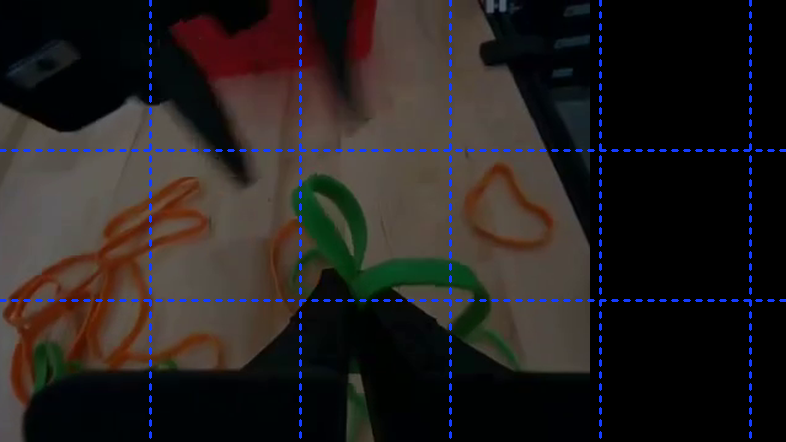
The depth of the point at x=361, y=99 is 34 cm.
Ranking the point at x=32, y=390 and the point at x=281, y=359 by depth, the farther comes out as the point at x=32, y=390.
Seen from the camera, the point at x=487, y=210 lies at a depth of 25 cm.
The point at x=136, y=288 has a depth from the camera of 27 cm.
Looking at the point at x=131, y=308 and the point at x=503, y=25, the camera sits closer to the point at x=131, y=308.
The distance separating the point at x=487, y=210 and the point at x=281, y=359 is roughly 23 cm.
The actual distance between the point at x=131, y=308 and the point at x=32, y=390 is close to 7 cm.
